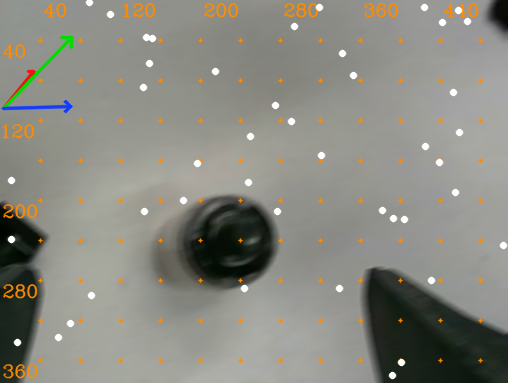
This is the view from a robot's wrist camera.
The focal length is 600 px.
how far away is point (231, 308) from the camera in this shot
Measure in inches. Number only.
18.8
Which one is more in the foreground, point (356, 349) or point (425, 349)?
point (425, 349)
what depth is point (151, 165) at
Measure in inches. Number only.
18.8
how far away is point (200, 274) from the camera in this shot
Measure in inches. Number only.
14.8
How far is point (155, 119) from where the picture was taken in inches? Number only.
19.1
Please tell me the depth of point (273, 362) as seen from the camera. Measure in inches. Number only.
19.0
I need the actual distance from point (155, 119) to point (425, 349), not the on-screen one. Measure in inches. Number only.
15.9
